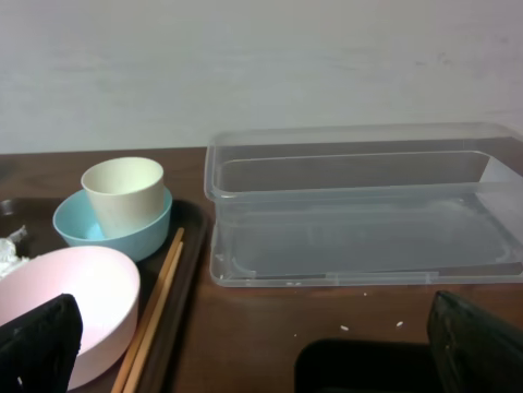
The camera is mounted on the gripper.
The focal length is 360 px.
Input: In the direction the gripper is pointing, would moving 600 millimetres take the fingertips beyond the small white cup? Reply YES or NO.
Output: YES
Input: Tell me: right or left, which direction moves the gripper away from the light blue bowl at 74,222?
Output: right
Input: Which way — left or right — should the gripper slide to avoid the small white cup?
Output: right
